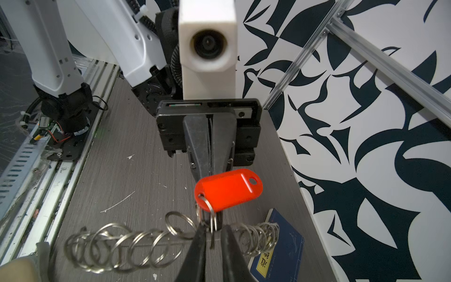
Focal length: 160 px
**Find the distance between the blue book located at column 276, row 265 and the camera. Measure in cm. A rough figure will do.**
41 centimetres.

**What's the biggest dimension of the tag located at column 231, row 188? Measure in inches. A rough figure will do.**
2 inches.

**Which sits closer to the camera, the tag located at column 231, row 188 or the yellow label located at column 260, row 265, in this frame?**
The tag.

